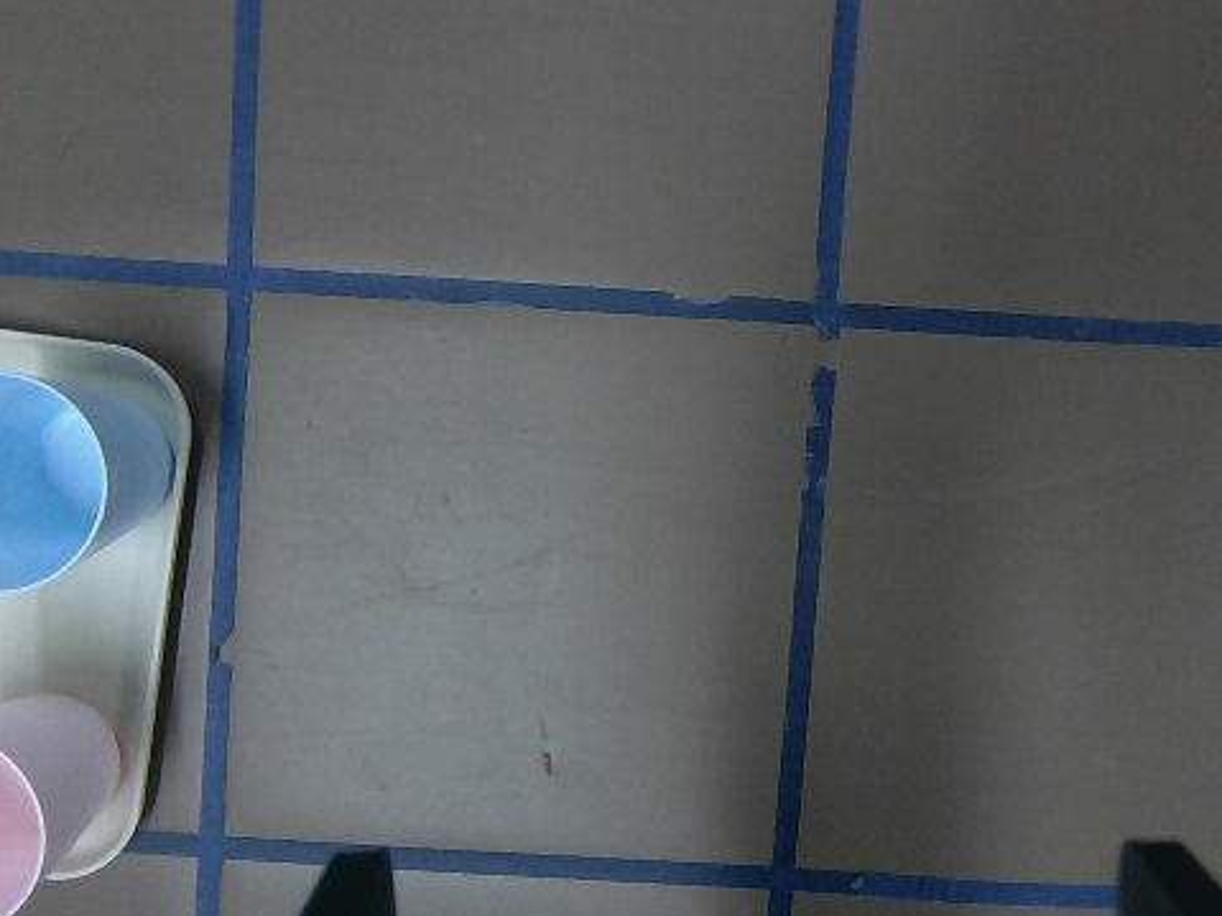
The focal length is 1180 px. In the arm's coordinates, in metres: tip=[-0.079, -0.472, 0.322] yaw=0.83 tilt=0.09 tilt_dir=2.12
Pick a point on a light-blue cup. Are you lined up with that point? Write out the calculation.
Light-blue cup: at (19, 473)
Spot straight below the gripper: (675, 562)
Error right in the picture: about -0.257 m
Error up in the picture: about 0.044 m
Picture right, in the arm's axes = (cos(yaw), sin(yaw)) = (cos(0.83), sin(0.83)) = (0.675, 0.738)
Picture up, in the arm's axes = (-sin(yaw), cos(yaw)) = (-0.738, 0.675)
Move = error right * picture right + error up * picture up = -0.257 * (0.675, 0.738) + 0.044 * (-0.738, 0.675) = (-0.206, -0.160) m
Target = tip + move = (-0.079, -0.472) + (-0.206, -0.160) = (-0.285, -0.632) m
Length of the move = sqrt((-0.206)^2 + (-0.160)^2) = 0.261 m
Lined up (within 0.02 m)? 0.261 >= 0.02, so no
